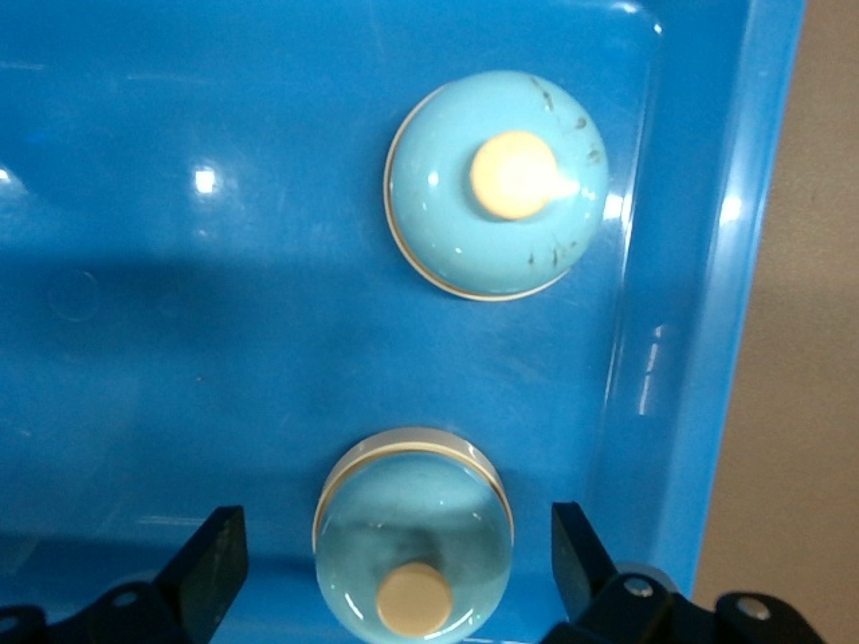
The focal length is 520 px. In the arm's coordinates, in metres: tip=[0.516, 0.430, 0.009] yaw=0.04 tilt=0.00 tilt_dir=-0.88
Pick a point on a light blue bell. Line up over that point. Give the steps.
Light blue bell: pixel (414, 530)
Going straight down, the gripper lands at: (398, 513)
Gap right in the picture ≈ 0.005 m
Gap up in the picture ≈ 0.007 m, ignoring height (the point only appears below the landing spot because of the viewpoint)
Picture right, in the arm's axes = (cos(yaw), sin(yaw)) = (cos(0.04), sin(0.04)) = (0.999, 0.040)
Picture up, in the arm's axes = (-sin(yaw), cos(yaw)) = (-0.040, 0.999)
Move = gap right · picture right + gap up · picture up = 0.005 · (0.999, 0.040) + 0.007 · (-0.040, 0.999) = (0.005, 0.007) m
Goal = tip + move = (0.516, 0.430) + (0.005, 0.007) = (0.521, 0.437) m
Distance to move = √(0.005² + 0.007²) = 0.009 m
Lined up already (within 0.02 m)? 0.009 < 0.02, so yes
